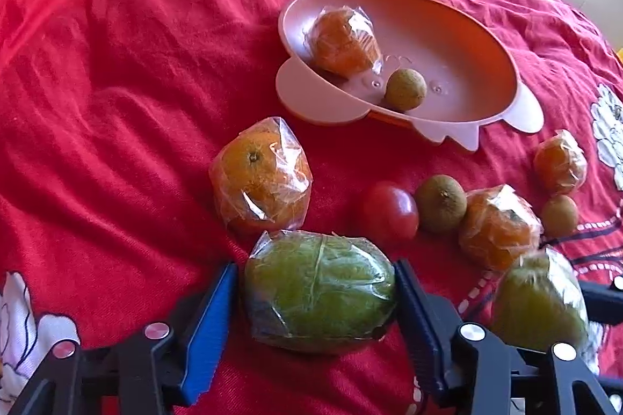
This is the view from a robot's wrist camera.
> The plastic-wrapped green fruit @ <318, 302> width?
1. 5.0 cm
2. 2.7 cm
1.
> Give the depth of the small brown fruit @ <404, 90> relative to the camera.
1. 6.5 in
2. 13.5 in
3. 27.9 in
1.
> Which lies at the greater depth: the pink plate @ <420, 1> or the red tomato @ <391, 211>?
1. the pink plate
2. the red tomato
1.
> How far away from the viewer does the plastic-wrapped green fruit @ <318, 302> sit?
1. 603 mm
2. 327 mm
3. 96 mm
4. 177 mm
3.
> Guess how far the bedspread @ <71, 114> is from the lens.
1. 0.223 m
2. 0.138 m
2.
